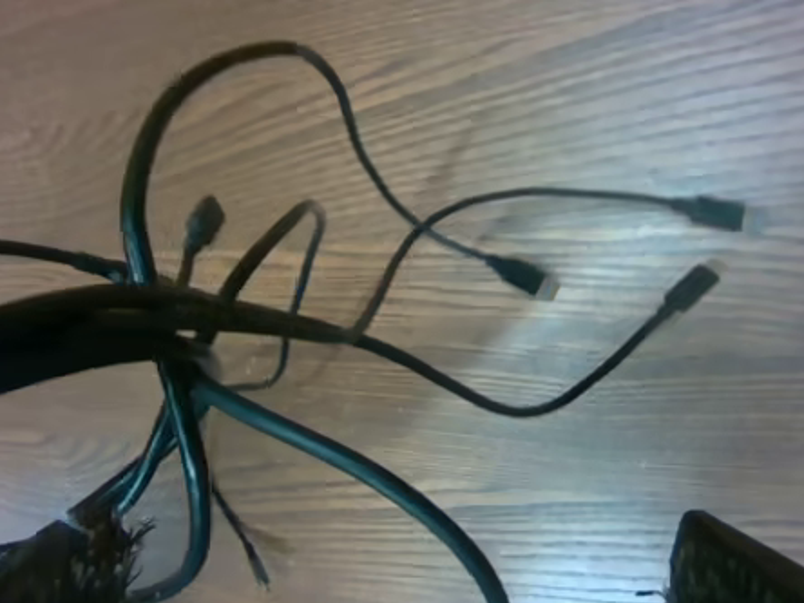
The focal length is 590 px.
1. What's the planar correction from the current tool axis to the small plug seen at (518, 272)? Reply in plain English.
Aligning the claw with the small plug seen at (518, 272) in gripper coordinates takes 6.7 centimetres to the right and 5.3 centimetres down.
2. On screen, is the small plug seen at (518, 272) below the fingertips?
No.
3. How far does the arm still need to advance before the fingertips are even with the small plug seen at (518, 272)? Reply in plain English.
The along-axis distance from the fingertips to the small plug seen at (518, 272) works out to 27.7 centimetres.
